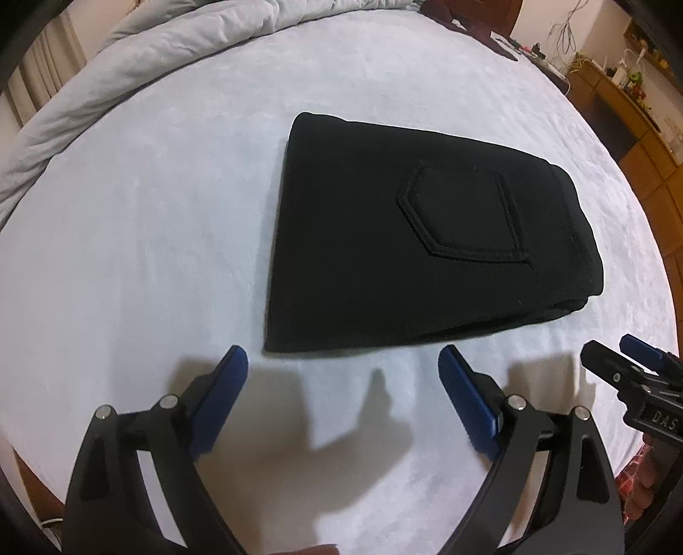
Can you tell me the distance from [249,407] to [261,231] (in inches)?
5.21

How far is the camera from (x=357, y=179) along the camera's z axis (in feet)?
0.66

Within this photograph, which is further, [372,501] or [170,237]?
[170,237]

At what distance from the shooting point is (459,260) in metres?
0.18

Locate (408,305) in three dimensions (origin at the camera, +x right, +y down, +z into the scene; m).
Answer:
(0.044, 0.017, 0.169)

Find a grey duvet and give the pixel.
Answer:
(141, 64)

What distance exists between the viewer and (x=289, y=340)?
15.8 centimetres

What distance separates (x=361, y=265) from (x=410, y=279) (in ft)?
0.12

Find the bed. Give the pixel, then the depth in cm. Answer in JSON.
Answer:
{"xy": [128, 256], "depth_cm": 17.2}

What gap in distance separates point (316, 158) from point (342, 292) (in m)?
0.12

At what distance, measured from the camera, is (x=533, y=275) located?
0.18 m

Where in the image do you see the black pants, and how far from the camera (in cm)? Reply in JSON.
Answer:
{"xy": [409, 239], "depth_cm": 18.6}

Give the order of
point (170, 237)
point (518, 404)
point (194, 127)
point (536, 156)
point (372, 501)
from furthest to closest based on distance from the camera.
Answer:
point (536, 156) → point (194, 127) → point (170, 237) → point (372, 501) → point (518, 404)

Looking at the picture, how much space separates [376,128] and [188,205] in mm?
192

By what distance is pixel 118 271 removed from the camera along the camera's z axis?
0.541 feet

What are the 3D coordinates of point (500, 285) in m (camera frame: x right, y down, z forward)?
(0.123, 0.004, 0.177)

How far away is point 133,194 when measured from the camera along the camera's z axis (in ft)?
0.64

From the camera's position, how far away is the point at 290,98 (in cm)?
27.5

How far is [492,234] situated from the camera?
0.19 metres

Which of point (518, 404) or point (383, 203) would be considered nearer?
point (518, 404)
